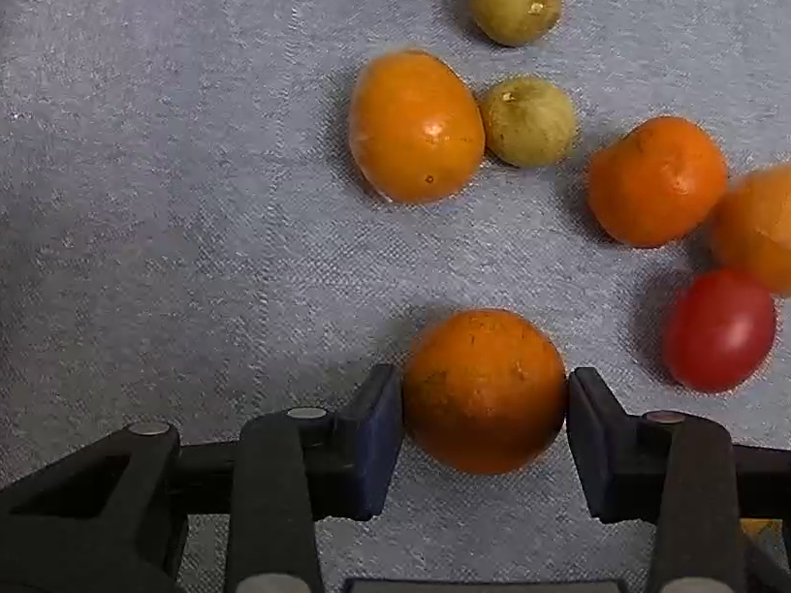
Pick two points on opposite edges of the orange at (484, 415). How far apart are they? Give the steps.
Real span ≈ 3.5 cm
Edge pixels: (484, 308), (484, 474)
Span in pixels = 474 - 308 = 166 px
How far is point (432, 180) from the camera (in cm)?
18.5
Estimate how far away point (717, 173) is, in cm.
19.0
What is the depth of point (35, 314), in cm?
16.3
